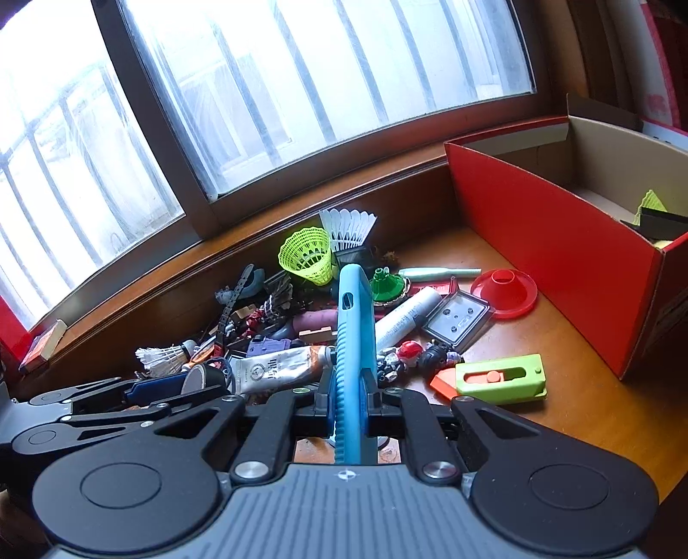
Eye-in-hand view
| the surface at (311, 486) depth estimate (centimeters) | 5.3 |
| range the surface at (538, 185) to the surface at (438, 505) (centimeters) | 26.0 |
| measured depth of the surface at (578, 346) (centimeters) | 22.0 |
| the surface at (578, 346) to the surface at (185, 199) dist (centimeters) | 53.2 |
